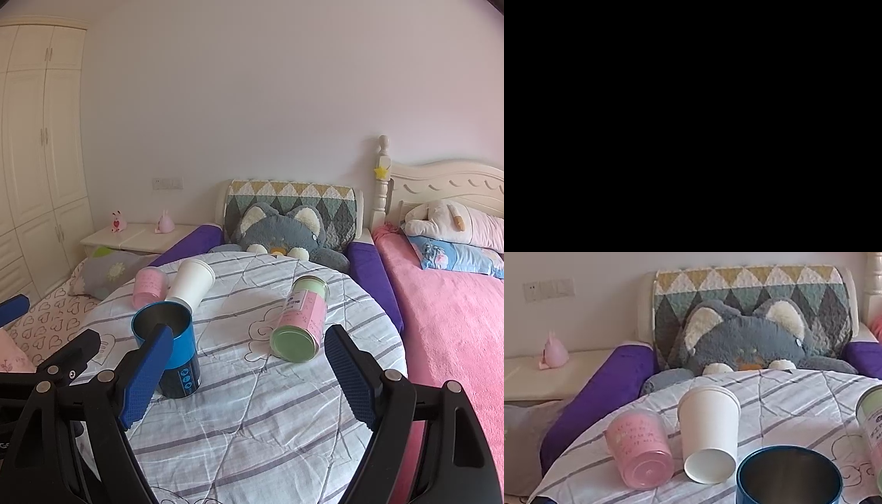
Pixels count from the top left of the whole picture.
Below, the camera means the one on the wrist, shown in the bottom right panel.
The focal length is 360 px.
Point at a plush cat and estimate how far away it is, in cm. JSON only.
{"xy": [749, 342], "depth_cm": 102.1}
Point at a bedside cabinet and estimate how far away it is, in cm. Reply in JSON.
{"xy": [510, 377], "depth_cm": 130.7}
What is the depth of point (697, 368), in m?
1.054
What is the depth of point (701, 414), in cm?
37.7
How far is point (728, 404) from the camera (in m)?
0.393
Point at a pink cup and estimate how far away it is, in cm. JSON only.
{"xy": [639, 450], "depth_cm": 33.8}
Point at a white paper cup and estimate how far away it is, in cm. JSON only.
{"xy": [710, 434], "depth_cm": 35.5}
